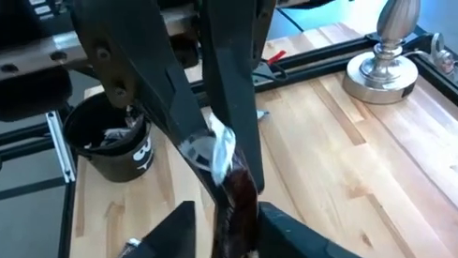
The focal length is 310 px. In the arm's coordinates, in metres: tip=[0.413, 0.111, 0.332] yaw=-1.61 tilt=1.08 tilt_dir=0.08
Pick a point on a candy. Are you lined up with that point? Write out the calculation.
Candy: at (232, 220)
Spot straight below the gripper: (232, 220)
Gap right in the picture ≈ 0.001 m
Gap up in the picture ≈ -0.008 m
Picture right, in the arm's axes = (cos(yaw), sin(yaw)) = (cos(-1.61), sin(-1.61)) = (-0.039, -0.999)
Picture up, in the arm's axes = (-sin(yaw), cos(yaw)) = (0.999, -0.039)
Move = gap right × picture right + gap up × picture up = 0.001 × (-0.039, -0.999) + (-0.008) × (0.999, -0.039) = (-0.008, -0.001) m
New position = tip + move = (0.413, 0.111) + (-0.008, -0.001) = (0.405, 0.110) m
Length of the move = √((-0.008)² + (-0.001)²) = 0.008 m
Lined up (within 0.02 m)? 0.008 < 0.02, so yes
